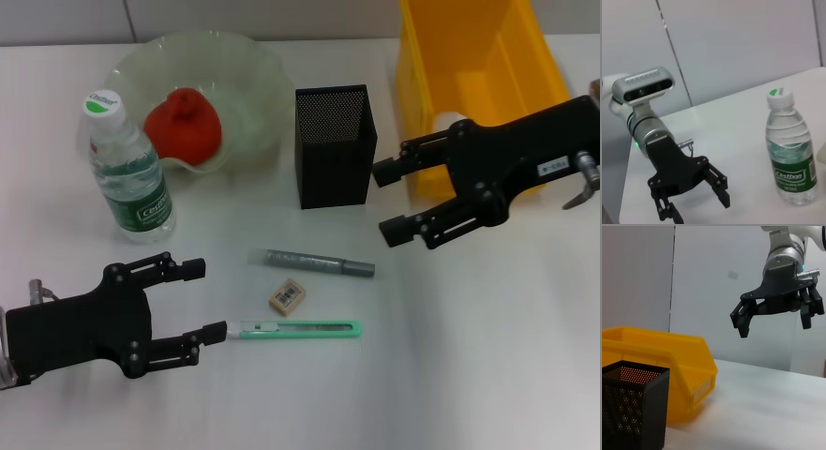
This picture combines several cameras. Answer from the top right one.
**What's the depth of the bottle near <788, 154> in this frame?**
about 384 mm

